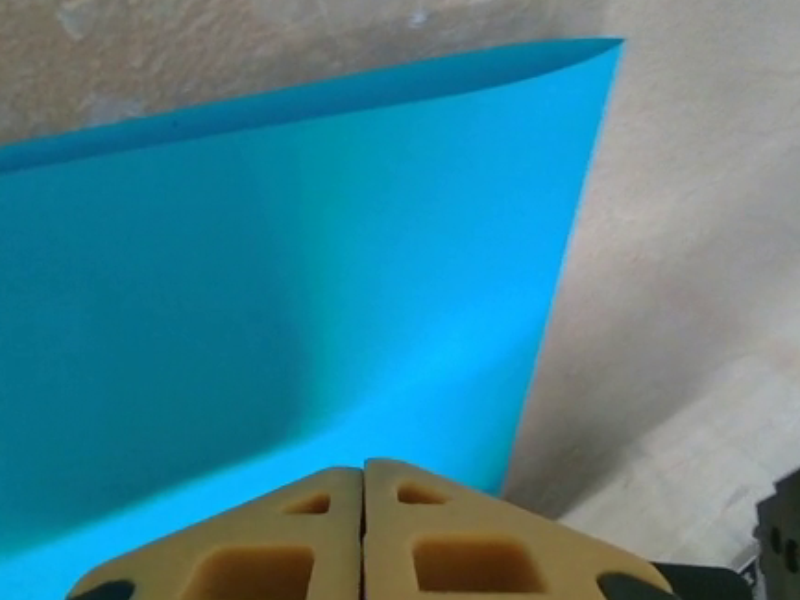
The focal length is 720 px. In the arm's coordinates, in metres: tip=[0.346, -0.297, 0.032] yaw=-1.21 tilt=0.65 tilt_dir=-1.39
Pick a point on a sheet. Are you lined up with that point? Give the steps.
Sheet: pixel (231, 327)
Where the gripper would land, going straight down: (305, 432)
Error right in the image ~ -0.009 m
Error up in the image ~ 0.024 m
Image right, in the arm's axes = (cos(yaw), sin(yaw)) = (cos(-1.21), sin(-1.21)) = (0.353, -0.936)
Image up, in the arm's axes = (-sin(yaw), cos(yaw)) = (0.936, 0.353)
Move = error right * image right + error up * image up = -0.009 * (0.353, -0.936) + 0.024 * (0.936, 0.353) = (0.019, 0.017) m
Goal = tip + move = (0.346, -0.297) + (0.019, 0.017) = (0.365, -0.280) m
Length of the move = sqrt(0.019**2 + 0.017**2) = 0.025 m
Lined up (within 0.02 m)? 0.025 >= 0.02, so no
